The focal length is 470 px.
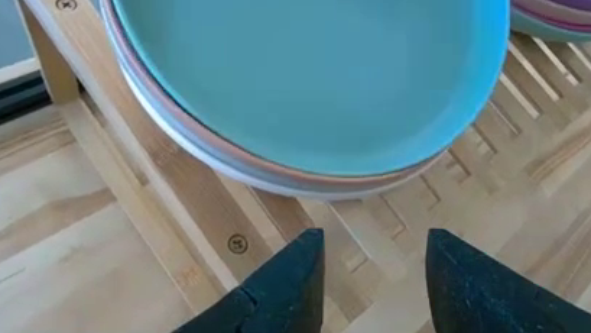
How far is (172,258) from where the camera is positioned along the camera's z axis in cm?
35.7

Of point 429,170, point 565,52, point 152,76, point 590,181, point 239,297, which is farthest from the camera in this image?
point 590,181

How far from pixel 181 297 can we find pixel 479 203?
22.3cm

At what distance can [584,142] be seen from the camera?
528mm

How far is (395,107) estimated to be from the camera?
0.726ft

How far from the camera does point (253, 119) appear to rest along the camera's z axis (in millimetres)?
197

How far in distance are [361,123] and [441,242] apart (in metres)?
0.12

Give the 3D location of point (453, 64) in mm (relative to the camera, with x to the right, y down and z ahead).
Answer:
(80, -51, 229)

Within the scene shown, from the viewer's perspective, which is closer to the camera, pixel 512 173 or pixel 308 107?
pixel 308 107

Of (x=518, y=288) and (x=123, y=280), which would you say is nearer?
(x=518, y=288)

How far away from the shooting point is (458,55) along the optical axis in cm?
23.0

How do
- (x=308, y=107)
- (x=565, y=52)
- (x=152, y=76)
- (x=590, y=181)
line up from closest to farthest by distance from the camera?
(x=152, y=76), (x=308, y=107), (x=565, y=52), (x=590, y=181)

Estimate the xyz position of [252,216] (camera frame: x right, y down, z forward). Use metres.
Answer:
(-0.019, 0.022, 0.211)

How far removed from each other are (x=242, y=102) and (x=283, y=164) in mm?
35

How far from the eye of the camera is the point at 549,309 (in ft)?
0.21

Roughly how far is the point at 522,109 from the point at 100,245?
306 millimetres

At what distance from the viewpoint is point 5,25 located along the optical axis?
133.6cm

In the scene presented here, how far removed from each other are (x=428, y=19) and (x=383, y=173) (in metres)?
0.09

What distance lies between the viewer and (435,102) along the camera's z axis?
22.5 cm

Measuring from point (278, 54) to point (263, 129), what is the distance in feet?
0.13

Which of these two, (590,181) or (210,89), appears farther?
(590,181)

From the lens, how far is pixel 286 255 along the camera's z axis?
0.09 metres

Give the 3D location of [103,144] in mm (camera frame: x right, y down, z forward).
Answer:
(-147, -17, 377)
